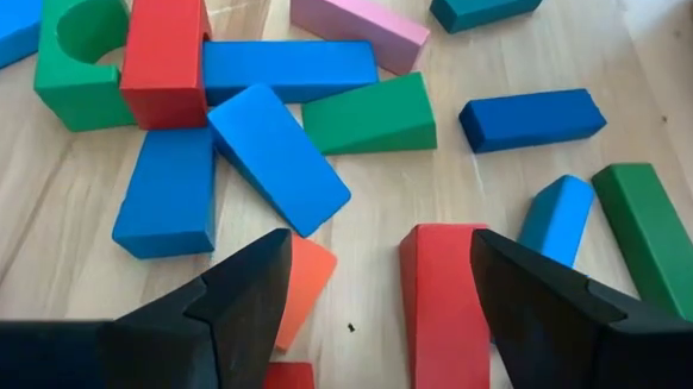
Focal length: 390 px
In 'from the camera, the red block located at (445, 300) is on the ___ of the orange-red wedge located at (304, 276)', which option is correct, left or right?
Right
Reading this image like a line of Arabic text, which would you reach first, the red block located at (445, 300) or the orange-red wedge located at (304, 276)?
The red block
